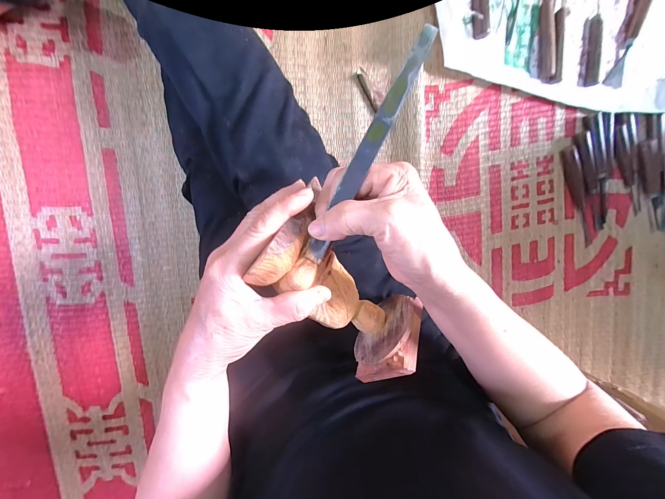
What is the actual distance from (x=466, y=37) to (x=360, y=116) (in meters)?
0.199

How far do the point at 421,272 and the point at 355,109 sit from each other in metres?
0.337

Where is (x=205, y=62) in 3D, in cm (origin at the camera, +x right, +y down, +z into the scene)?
(-12.5, -18.4, 27.9)

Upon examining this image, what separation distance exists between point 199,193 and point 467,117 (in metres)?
0.420

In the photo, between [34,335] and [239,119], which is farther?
[34,335]

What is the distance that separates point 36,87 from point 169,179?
19.5cm

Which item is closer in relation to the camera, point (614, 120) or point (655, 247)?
point (614, 120)

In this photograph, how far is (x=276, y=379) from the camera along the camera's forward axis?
335 millimetres

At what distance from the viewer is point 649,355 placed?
21.60 inches

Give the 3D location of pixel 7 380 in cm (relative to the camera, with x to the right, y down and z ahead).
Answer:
(-48.1, 19.3, 42.1)

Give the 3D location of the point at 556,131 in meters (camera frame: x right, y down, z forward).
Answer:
(0.373, -0.198, 0.475)

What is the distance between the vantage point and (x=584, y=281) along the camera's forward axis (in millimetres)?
518

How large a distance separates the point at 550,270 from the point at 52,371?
0.829 meters

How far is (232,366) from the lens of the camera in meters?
0.349

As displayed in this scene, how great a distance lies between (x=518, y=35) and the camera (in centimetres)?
44.3

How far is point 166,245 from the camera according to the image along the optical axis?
0.433 m

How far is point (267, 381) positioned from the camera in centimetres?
33.7

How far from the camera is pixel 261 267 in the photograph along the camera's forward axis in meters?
0.193

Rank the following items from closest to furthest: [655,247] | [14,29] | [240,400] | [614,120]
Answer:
[240,400], [14,29], [614,120], [655,247]

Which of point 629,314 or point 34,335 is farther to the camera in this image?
point 629,314

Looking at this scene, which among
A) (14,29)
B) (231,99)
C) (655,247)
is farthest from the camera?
(655,247)

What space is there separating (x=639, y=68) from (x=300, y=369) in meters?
0.699

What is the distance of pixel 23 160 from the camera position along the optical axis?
0.393 m
